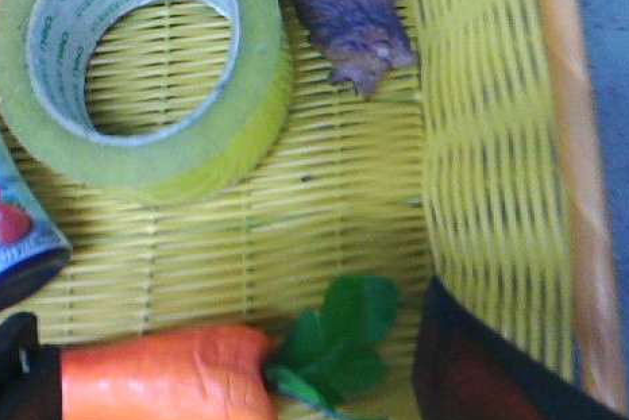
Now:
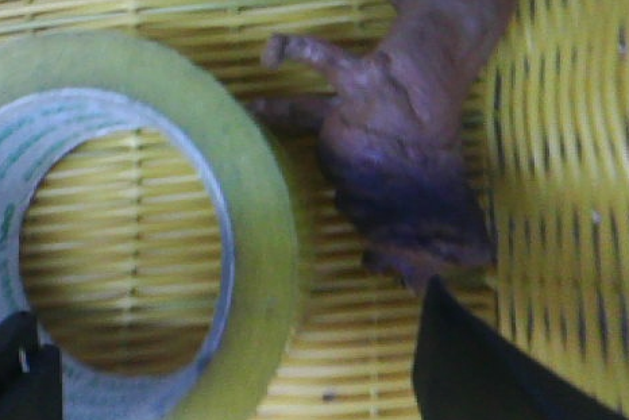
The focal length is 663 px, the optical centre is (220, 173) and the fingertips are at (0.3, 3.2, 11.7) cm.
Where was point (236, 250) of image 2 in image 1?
[241, 18]
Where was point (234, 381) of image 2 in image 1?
[240, 95]
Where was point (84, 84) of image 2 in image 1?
out of view
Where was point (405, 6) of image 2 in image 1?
out of view
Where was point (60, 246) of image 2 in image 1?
[110, 85]
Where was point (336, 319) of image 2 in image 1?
[309, 126]
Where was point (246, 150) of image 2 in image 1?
out of view
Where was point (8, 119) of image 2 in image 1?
out of view
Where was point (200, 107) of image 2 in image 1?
out of view
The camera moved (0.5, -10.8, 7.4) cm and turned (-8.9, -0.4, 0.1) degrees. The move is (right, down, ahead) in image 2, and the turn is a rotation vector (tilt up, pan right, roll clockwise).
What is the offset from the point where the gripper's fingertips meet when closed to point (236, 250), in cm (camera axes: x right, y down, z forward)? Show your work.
Match in image 1: (241, 18)
Lens distortion: small
Corrected for the turn = (241, 18) rotated by (8.9, 0.4, -0.1) degrees = (246, -96)
Shift in y = -96 - 250 = -346 px
Pixels from centre = -96 - 173 = -269 px
Depth = (focal length · move down - pixels from centre · move ahead) / shift = (663 · (-10.8) - (-269) · 7.4) / (-346) = (-7160.4 - (-1990.6)) / (-346) = -5169.8 / (-346) = 14.9 cm
Right of the camera = (x - centre x) · depth / focal length = (236 - 220) · 14.9 / 663 = 0.4 cm
Down from the camera = (y - centre y) · depth / focal length = (250 - 173) · 14.9 / 663 = 1.7 cm
Offset = (right, down, depth) - fingertips = (0.4, 1.7, 14.9) - (0.3, 3.2, 11.7) = (0.1, -1.5, 3.2) cm
Between the fingers? no
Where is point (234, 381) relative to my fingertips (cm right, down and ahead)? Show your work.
Match in image 1: (240, 95)
Lens distortion: small
Corrected for the turn = (240, 95) rotated by (8.9, 0.4, -0.1) degrees = (245, -12)
Shift in y = -12 - 381 = -393 px
Pixels from centre = -12 - 173 = -185 px
Depth = (focal length · move down - pixels from centre · move ahead) / shift = (663 · (-10.8) - (-185) · 7.4) / (-393) = (-7160.4 - (-1369)) / (-393) = -5791.4 / (-393) = 14.7 cm
Right of the camera = (x - centre x) · depth / focal length = (234 - 220) · 14.7 / 663 = 0.3 cm
Down from the camera = (y - centre y) · depth / focal length = (381 - 173) · 14.7 / 663 = 4.6 cm
Offset = (right, down, depth) - fingertips = (0.3, 4.6, 14.7) - (0.3, 3.2, 11.7) = (0.0, 1.4, 3.0) cm
Between the fingers? no
